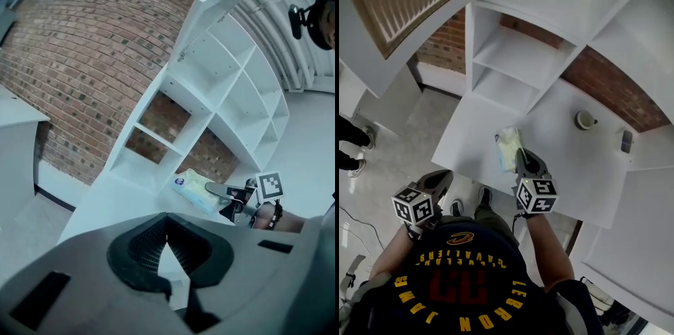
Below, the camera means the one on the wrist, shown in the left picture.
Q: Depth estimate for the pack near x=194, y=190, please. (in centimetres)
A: About 26.6 cm.
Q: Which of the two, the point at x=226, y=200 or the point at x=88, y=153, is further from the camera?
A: The point at x=88, y=153.
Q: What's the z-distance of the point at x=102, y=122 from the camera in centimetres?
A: About 59.2 cm.
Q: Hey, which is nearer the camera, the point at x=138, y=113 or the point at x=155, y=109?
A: The point at x=138, y=113.
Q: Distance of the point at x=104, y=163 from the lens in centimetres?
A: About 71.6 cm.
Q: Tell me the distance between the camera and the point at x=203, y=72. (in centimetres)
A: About 52.2 cm.
